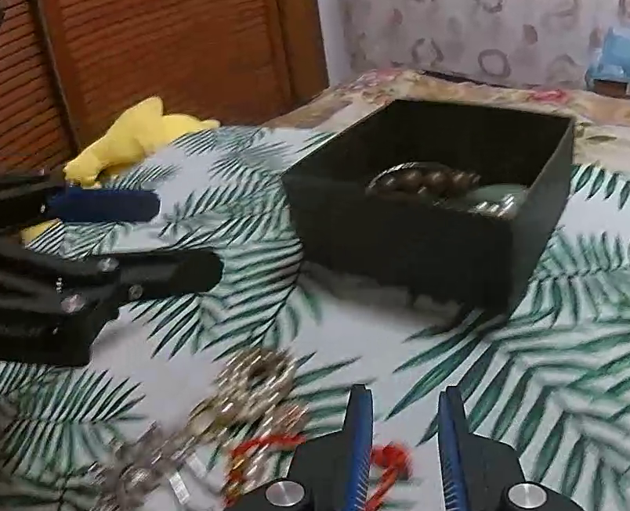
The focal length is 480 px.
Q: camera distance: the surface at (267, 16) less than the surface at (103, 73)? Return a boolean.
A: False
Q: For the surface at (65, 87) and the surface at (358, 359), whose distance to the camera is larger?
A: The surface at (65, 87)
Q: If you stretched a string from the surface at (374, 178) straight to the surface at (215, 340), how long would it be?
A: ~15.0 cm
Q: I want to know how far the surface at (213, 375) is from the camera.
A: ~22.7 cm
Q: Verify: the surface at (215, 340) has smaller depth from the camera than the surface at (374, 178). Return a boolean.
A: True
